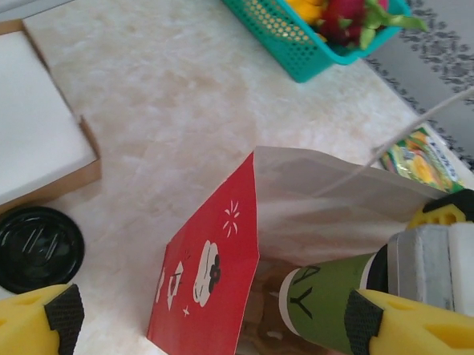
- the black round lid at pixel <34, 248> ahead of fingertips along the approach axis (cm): 19.7
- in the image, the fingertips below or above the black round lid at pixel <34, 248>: below
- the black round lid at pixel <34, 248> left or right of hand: left
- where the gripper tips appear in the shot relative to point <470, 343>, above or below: above
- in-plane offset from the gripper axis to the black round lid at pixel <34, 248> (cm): 18.8 left / 12.9 down
